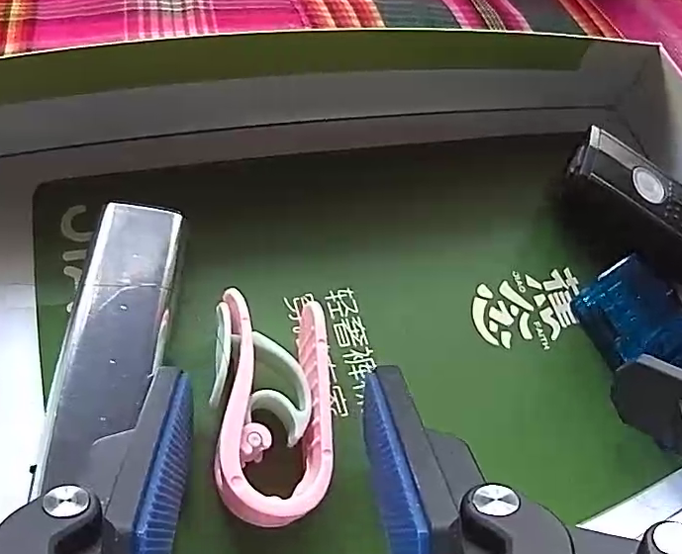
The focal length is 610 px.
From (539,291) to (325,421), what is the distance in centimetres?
8.3

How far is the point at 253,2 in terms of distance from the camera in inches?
8.22

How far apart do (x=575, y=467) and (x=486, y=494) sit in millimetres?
73

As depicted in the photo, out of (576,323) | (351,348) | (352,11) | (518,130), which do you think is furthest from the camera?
(352,11)

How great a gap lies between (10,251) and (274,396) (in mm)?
75

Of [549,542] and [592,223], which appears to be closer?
[549,542]

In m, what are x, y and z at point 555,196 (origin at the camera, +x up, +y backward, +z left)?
(0.025, -0.189, -0.070)

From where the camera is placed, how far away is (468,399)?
0.146 meters

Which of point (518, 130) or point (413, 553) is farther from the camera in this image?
point (518, 130)

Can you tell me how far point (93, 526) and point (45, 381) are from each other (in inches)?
2.28

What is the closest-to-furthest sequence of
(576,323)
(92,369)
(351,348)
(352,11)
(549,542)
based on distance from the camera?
(549,542), (92,369), (351,348), (576,323), (352,11)

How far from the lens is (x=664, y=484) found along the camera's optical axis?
5.77 inches

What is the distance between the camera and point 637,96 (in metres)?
0.208

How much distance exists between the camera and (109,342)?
0.120 meters

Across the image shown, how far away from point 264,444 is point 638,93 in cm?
18.9

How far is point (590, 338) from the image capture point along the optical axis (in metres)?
0.164

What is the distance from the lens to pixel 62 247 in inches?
5.46

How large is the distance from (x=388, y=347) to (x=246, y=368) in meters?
0.043

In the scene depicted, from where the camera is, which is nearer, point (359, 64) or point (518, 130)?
point (359, 64)

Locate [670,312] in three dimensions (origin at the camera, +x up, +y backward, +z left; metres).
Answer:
(-0.012, -0.157, -0.095)

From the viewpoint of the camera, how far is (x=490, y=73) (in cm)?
18.0

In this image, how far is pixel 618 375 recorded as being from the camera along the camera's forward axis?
14.3 centimetres

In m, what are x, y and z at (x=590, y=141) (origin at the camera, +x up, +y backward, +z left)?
(0.039, -0.172, -0.077)
